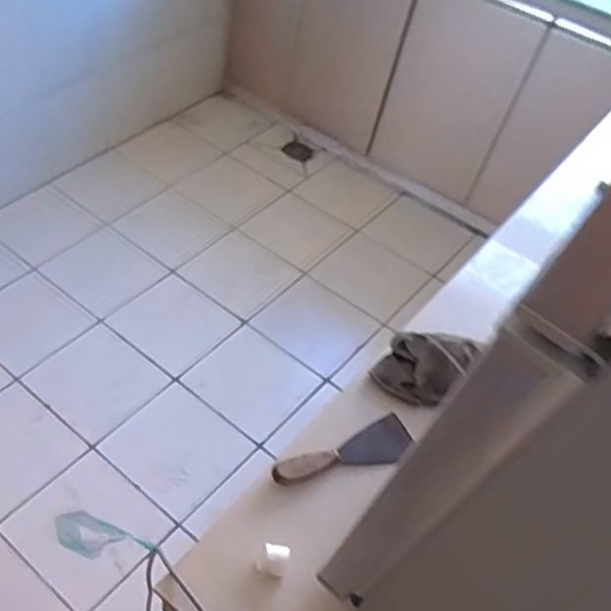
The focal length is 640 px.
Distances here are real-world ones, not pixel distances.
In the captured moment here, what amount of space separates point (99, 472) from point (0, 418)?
0.991 ft

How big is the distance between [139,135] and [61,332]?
37.71 inches

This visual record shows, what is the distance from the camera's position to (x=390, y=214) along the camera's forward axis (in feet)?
8.038

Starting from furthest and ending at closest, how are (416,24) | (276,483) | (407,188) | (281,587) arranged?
(407,188) > (416,24) > (276,483) > (281,587)

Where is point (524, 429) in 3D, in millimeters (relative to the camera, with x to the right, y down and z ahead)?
(125, 74, 390)

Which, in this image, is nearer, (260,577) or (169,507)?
(260,577)

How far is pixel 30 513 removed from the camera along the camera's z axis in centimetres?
139.8

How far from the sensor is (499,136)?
2367 mm

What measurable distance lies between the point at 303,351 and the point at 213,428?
1.463 feet

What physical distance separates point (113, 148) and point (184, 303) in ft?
2.516

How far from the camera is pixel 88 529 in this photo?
2.114 ft

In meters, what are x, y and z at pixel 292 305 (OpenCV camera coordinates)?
(-0.049, 0.007, 2.039)

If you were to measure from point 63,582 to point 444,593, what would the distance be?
102.0cm

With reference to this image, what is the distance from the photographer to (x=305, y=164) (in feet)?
8.713

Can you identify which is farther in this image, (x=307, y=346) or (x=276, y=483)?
(x=307, y=346)

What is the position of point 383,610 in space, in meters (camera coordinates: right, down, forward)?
(0.077, 0.304, 0.623)

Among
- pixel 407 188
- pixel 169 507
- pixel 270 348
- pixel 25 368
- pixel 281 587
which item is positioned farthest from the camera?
pixel 407 188

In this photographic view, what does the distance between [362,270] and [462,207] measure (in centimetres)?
49.4

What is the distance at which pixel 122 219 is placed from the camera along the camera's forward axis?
213.1cm

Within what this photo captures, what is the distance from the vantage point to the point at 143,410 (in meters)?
1.667

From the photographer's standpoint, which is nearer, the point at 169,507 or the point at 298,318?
the point at 169,507

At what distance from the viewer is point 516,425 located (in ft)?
1.281

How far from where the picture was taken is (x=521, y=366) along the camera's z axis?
36.2 cm
